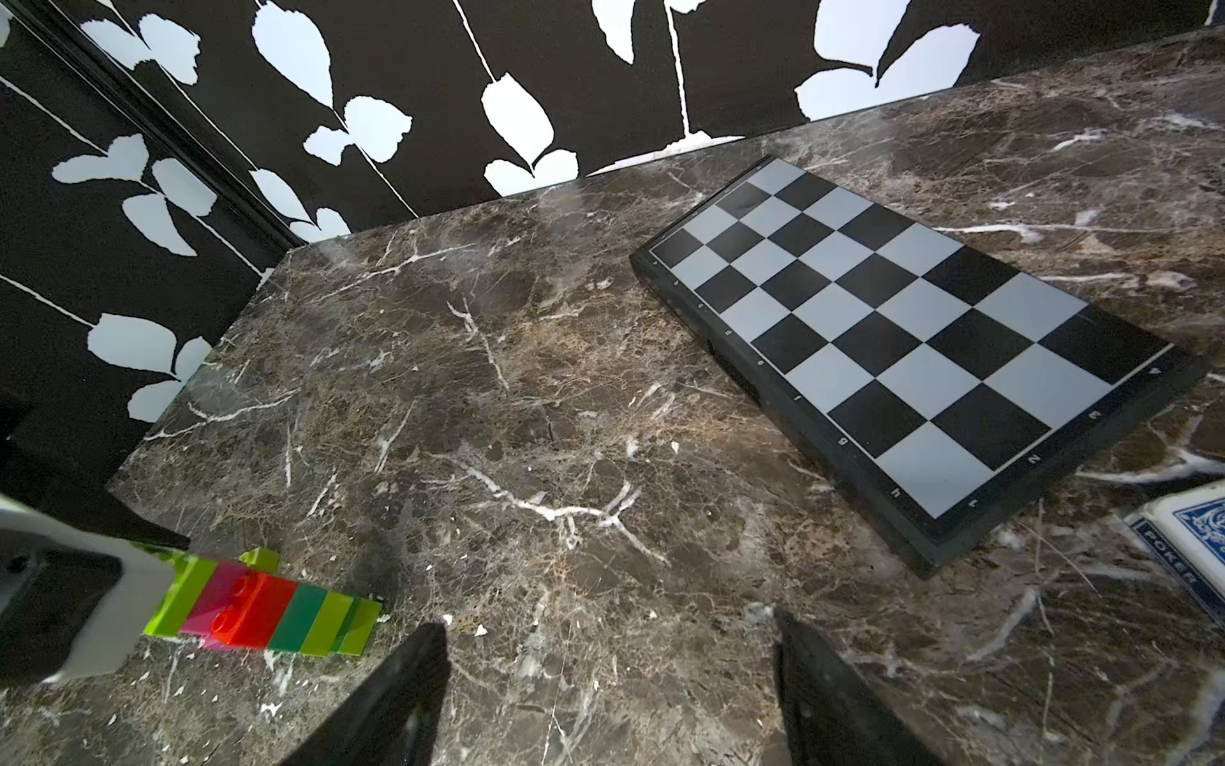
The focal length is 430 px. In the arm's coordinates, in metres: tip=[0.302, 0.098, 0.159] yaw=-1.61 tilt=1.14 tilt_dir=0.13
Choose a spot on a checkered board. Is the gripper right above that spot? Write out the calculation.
Checkered board: at (933, 371)
Spot straight below the gripper: (718, 697)
Error right in the image ~ 0.134 m
Error up in the image ~ 0.127 m
Image right, in the arm's axes = (cos(yaw), sin(yaw)) = (cos(-1.61), sin(-1.61)) = (-0.039, -0.999)
Image up, in the arm's axes = (-sin(yaw), cos(yaw)) = (0.999, -0.039)
Move = error right * image right + error up * image up = 0.134 * (-0.039, -0.999) + 0.127 * (0.999, -0.039) = (0.122, -0.139) m
Goal = tip + move = (0.302, 0.098) + (0.122, -0.139) = (0.424, -0.041) m
Length of the move = sqrt(0.122**2 + (-0.139)**2) = 0.185 m
Lined up (within 0.02 m)? 0.185 >= 0.02, so no
